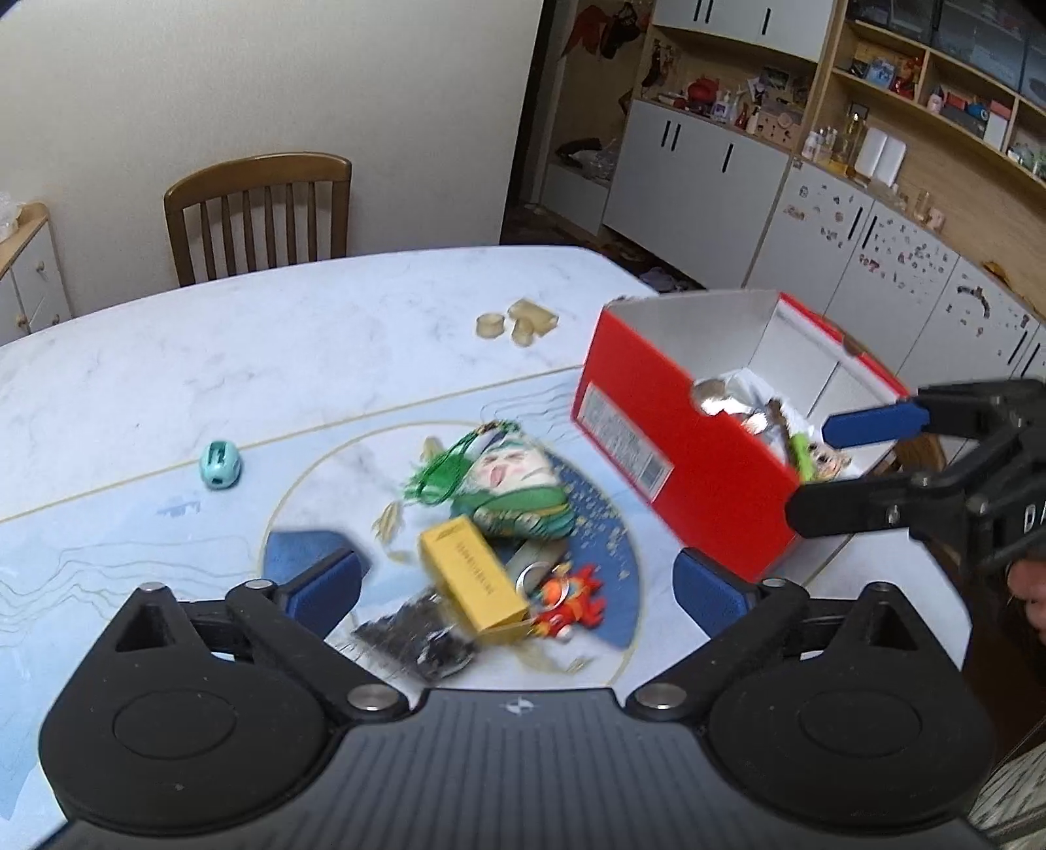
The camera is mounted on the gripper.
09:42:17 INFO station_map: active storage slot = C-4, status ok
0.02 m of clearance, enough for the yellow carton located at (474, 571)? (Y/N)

N

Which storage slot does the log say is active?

The active storage slot is C-4.

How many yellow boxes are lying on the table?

One.

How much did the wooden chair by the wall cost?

Can't tell from the photo.

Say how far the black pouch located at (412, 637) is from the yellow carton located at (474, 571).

~0.051 m

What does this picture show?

A black gripper with blue pads faces a light table holding small items and an open box, with a chair and cabinets in the background.

